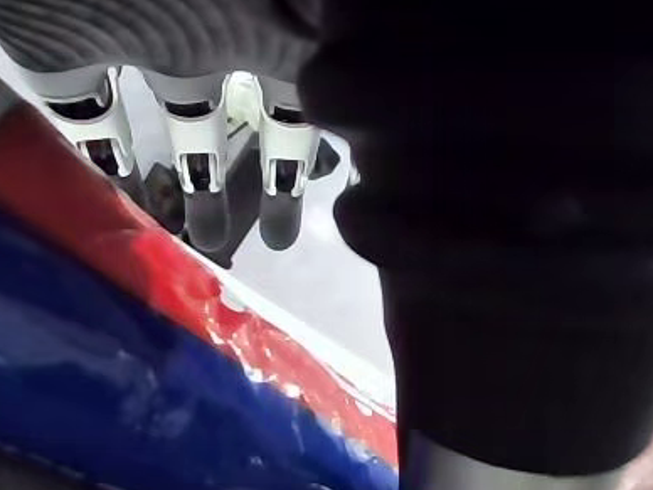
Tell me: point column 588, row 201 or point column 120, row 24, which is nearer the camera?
I'd say point column 588, row 201.
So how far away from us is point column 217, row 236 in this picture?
Estimated at 20.6 cm.
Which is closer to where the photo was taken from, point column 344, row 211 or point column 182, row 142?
The nearer one is point column 344, row 211.
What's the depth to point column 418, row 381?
The depth is 6.7 cm.
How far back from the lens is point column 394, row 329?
Close to 6.9 cm.
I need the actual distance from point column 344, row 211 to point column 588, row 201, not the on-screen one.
I'd say 2.8 cm.
